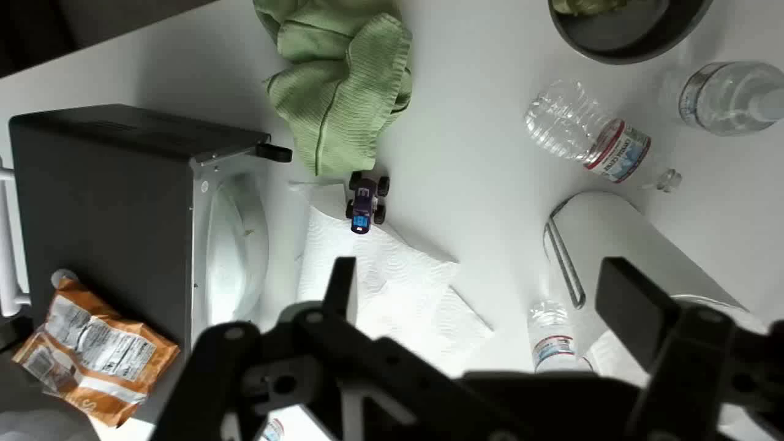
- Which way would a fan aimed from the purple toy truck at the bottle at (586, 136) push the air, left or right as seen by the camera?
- right
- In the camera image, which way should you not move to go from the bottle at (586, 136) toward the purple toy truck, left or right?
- right
